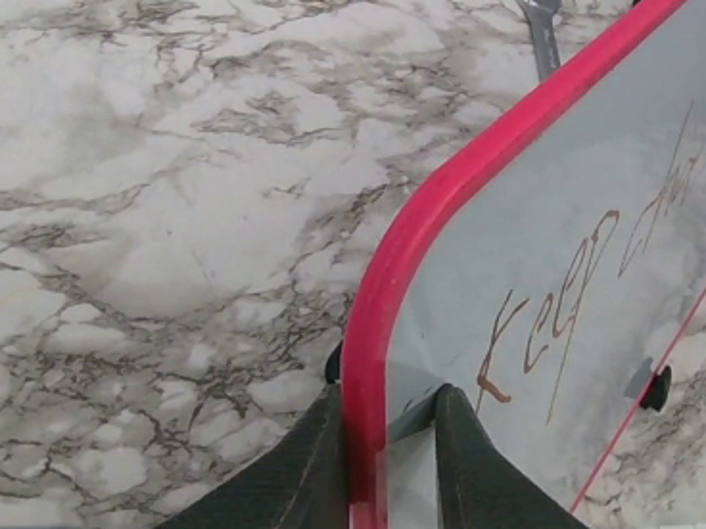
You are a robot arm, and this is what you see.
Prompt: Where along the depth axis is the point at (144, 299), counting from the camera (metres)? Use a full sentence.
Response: In this image, the depth of the point at (144, 299) is roughly 0.398 metres.

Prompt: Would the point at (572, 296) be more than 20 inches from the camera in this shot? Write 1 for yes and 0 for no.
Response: 0

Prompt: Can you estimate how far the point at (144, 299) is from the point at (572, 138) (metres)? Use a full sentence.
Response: The estimated distance from the point at (144, 299) to the point at (572, 138) is 0.294 metres.

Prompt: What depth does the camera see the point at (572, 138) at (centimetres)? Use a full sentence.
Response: The camera is separated from the point at (572, 138) by 14.8 centimetres.

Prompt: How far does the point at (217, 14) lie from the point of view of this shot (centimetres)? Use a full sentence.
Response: The depth of the point at (217, 14) is 51.4 centimetres.

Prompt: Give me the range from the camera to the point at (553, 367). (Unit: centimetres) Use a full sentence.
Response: Seen from the camera, the point at (553, 367) lies at a depth of 21.8 centimetres.

